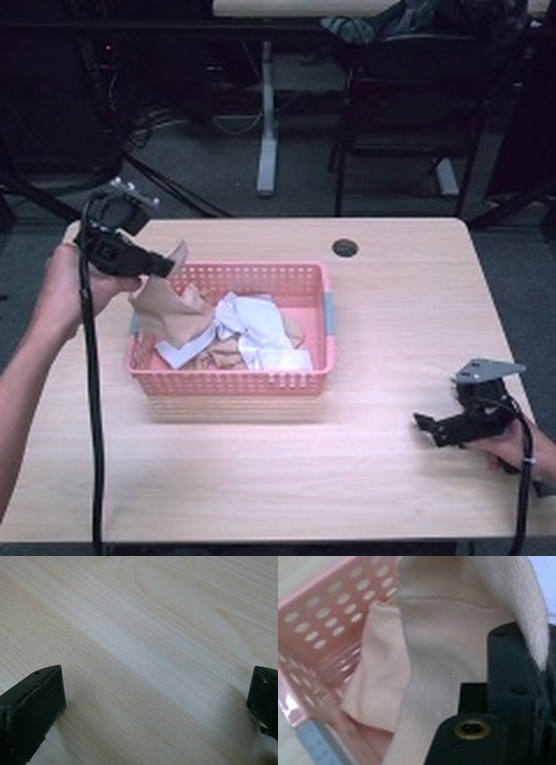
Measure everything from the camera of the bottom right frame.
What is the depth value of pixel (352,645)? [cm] 33.1 cm
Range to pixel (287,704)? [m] 0.243 m
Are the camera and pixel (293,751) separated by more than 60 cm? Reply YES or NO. NO
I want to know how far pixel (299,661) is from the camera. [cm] 29.4 cm
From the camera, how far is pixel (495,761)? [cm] 6.5 cm
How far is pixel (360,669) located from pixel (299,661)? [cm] 3.8 cm
